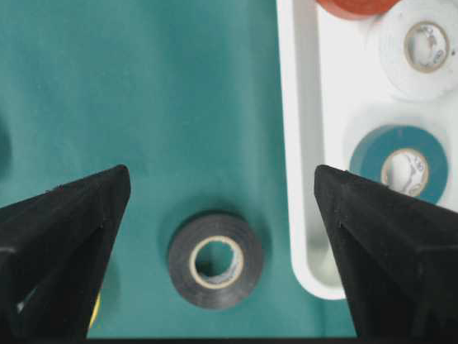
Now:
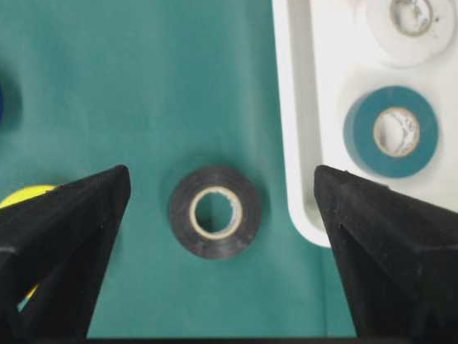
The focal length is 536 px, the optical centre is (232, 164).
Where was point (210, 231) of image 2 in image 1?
[211, 281]
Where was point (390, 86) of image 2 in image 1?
[402, 126]
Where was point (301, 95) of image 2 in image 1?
[307, 138]
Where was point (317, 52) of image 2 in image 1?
[324, 87]
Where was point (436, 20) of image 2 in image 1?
[453, 53]
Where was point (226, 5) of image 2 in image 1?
[228, 38]
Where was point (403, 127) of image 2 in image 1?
[412, 165]
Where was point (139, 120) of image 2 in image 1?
[135, 165]
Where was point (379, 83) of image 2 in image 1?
[388, 119]
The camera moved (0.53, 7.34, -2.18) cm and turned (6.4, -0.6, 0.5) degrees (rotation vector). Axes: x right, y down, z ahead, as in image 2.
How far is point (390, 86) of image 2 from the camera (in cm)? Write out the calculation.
In image 1: (402, 126)
Lens distortion: small
Without the rotation = (402, 126) rotated by (-6.4, 0.6, -0.5) degrees = (408, 184)
Disparity in y = 184 - 86 = 98 px
Pixels from centre = 184 - 164 = 20 px
Depth = (focal length * move down - pixels from centre * move ahead) / disparity = (536 * 7.34 - 20 * (-2.18)) / 98 = (3934.24 - (-43.6)) / 98 = 3977.84 / 98 = 40.6 cm
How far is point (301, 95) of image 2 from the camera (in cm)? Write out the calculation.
In image 1: (307, 138)
Lens distortion: small
Without the rotation = (307, 138) rotated by (-6.4, 0.6, -0.5) degrees = (313, 197)
Disparity in y = 197 - 95 = 102 px
Pixels from centre = 197 - 164 = 33 px
Depth = (focal length * move down - pixels from centre * move ahead) / disparity = (536 * 7.34 - 33 * (-2.18)) / 102 = (3934.24 - (-71.94)) / 102 = 4006.18 / 102 = 39.3 cm
